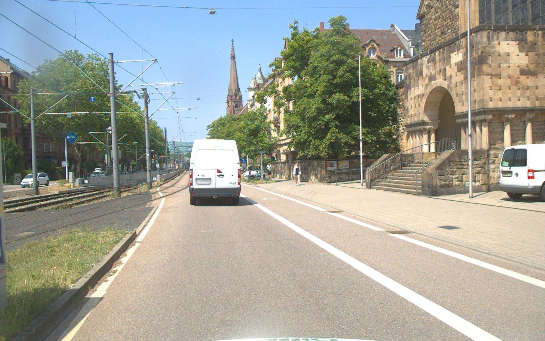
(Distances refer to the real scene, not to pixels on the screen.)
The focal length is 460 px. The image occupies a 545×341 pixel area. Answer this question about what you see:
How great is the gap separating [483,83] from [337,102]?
531 inches

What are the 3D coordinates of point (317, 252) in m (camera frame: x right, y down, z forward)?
(0.72, 1.42, 8.13)

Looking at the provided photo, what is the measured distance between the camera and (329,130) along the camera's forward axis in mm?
32843

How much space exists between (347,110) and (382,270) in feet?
92.9

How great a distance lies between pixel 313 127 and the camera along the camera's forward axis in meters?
34.0

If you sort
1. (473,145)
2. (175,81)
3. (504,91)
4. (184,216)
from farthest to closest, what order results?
(175,81) > (504,91) > (473,145) > (184,216)

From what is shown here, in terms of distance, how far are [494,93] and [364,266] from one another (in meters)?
15.7

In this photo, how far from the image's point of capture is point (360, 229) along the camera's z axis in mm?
11059

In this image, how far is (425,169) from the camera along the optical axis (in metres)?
19.8

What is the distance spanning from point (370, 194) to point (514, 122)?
7121mm

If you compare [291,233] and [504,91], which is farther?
[504,91]

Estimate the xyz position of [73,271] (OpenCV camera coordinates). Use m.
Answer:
(-2.57, 1.25, 5.80)

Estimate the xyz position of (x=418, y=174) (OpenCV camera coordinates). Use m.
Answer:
(6.18, 0.28, 20.07)

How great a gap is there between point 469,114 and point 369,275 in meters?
13.0

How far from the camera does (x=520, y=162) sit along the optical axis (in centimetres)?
1665

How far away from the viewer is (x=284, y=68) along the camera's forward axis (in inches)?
1537

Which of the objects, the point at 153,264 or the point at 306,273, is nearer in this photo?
the point at 306,273

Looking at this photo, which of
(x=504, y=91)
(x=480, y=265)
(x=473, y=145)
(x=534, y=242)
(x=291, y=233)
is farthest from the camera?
(x=504, y=91)

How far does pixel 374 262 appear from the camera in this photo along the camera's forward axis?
24.0 ft

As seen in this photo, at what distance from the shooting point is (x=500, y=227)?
409 inches

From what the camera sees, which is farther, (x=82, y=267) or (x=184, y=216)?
(x=184, y=216)

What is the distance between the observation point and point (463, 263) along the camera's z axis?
724cm

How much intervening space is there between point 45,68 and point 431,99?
65.5 meters
